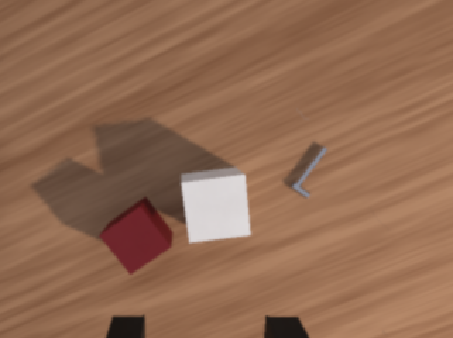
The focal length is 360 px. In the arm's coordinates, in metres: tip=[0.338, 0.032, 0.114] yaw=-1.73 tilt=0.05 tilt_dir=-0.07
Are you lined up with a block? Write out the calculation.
Block: at (137, 235)
Going straight down, the gripper lands at: (195, 242)
Gap right in the image ≈ -0.038 m
Gap up in the image ≈ 0.016 m
Image right, in the arm's axes = (cos(yaw), sin(yaw)) = (cos(-1.73), sin(-1.73)) = (-0.159, -0.987)
Image up, in the arm's axes = (-sin(yaw), cos(yaw)) = (0.987, -0.159)
Move = gap right × image right + gap up × image up = -0.038 × (-0.159, -0.987) + 0.016 × (0.987, -0.159) = (0.022, 0.035) m
New position = tip + move = (0.338, 0.032) + (0.022, 0.035) = (0.360, 0.067) m
Distance to move = √(0.022² + 0.035²) = 0.041 m
Lined up (within 0.02 m)? 0.041 ≥ 0.02, so no
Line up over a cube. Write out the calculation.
Cube: at (216, 204)
Going straight down, the gripper lands at: (195, 242)
Gap right in the image ≈ 0.010 m
Gap up in the image ≈ 0.037 m
Image right, in the arm's axes = (cos(yaw), sin(yaw)) = (cos(-1.73), sin(-1.73)) = (-0.159, -0.987)
Image up, in the arm's axes = (-sin(yaw), cos(yaw)) = (0.987, -0.159)
Move = gap right × image right + gap up × image up = 0.010 × (-0.159, -0.987) + 0.037 × (0.987, -0.159) = (0.035, -0.016) m
New position = tip + move = (0.338, 0.032) + (0.035, -0.016) = (0.373, 0.016) m
Distance to move = √(0.035² + (-0.016)²) = 0.038 m
Lined up to begin with (within 0.02 m)? 0.038 ≥ 0.02, so no
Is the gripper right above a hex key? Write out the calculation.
Hex key: at (306, 172)
Going straight down, the gripper lands at: (195, 242)
Gap right in the image ≈ 0.075 m
Gap up in the image ≈ 0.052 m
Image right, in the arm's axes = (cos(yaw), sin(yaw)) = (cos(-1.73), sin(-1.73)) = (-0.159, -0.987)
Image up, in the arm's axes = (-sin(yaw), cos(yaw)) = (0.987, -0.159)
Move = gap right × image right + gap up × image up = 0.075 × (-0.159, -0.987) + 0.052 × (0.987, -0.159) = (0.039, -0.082) m
New position = tip + move = (0.338, 0.032) + (0.039, -0.082) = (0.377, -0.050) m
Distance to move = √(0.039² + (-0.082)²) = 0.091 m
Lined up (within 0.02 m)? 0.091 ≥ 0.02, so no
